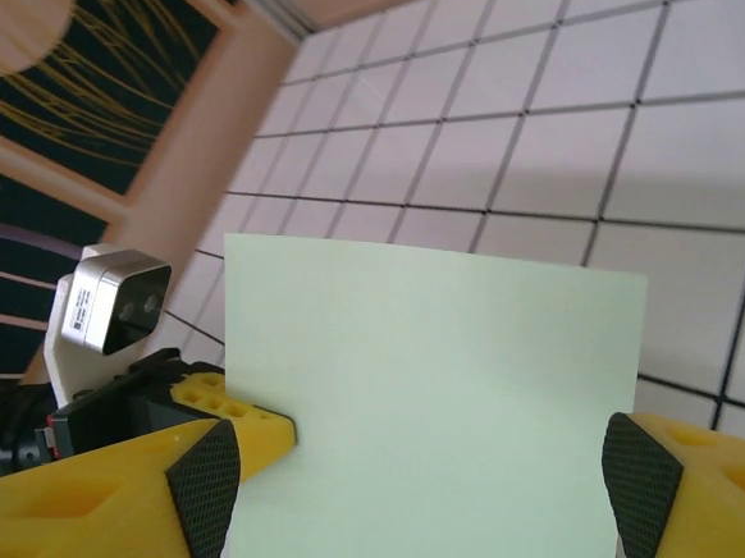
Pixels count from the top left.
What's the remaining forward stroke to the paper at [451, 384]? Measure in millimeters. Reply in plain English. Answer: In the pointing direction, the distance still to close between the jaws and the paper at [451, 384] is 95 millimeters.
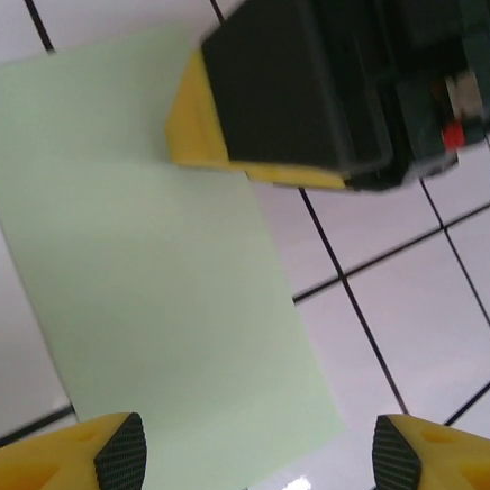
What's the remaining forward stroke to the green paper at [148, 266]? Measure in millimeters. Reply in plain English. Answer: In the pointing direction, the distance still to close between the jaws and the green paper at [148, 266] is 103 millimeters.
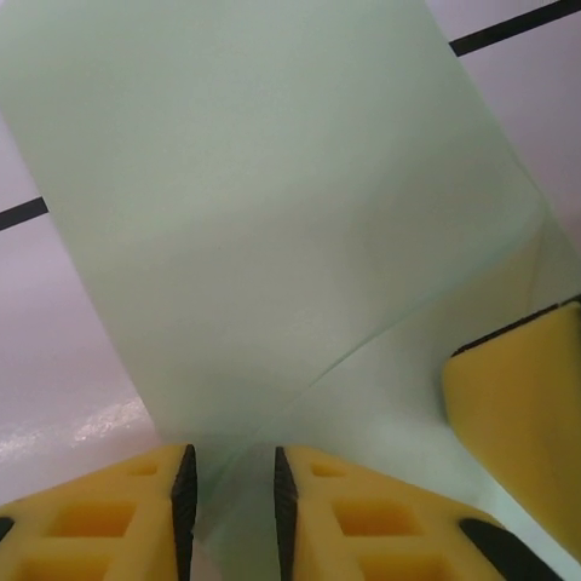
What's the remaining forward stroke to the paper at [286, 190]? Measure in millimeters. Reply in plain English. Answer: In the pointing direction, the distance still to close between the jaws and the paper at [286, 190] is 34 millimeters.
